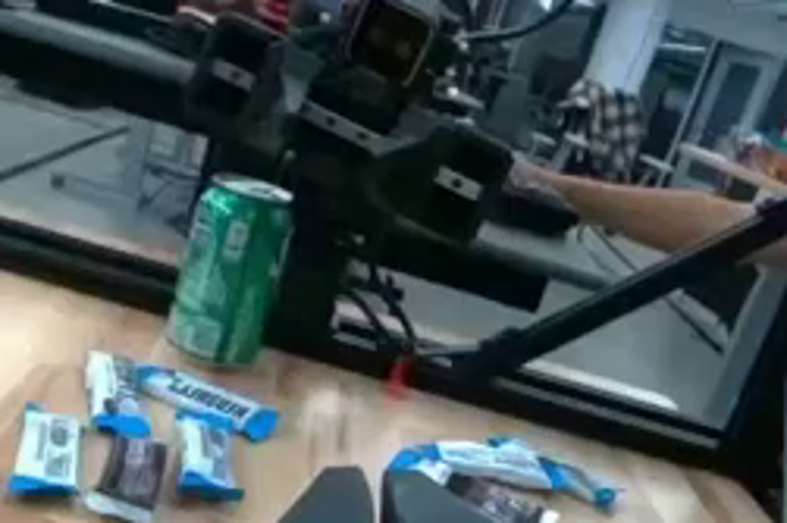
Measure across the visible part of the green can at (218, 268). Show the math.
Physical size ≈ 6.4 cm
Edges: (183, 259), (277, 283)
Size in the image = √((277 − 183)² + (283 − 259)²) = 97 px
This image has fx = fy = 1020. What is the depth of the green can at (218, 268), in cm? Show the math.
Distance from the camera = focal length × physical size / size in the image = 1020 × 6.4 / 97 = 67.3 cm
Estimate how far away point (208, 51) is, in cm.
58.6
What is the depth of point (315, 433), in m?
0.628
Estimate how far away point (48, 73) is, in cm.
110.1
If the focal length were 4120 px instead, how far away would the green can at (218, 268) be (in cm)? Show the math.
Distance from the camera = focal length × physical size / size in the image = 4120 × 6.4 / 97 = 271.8 cm
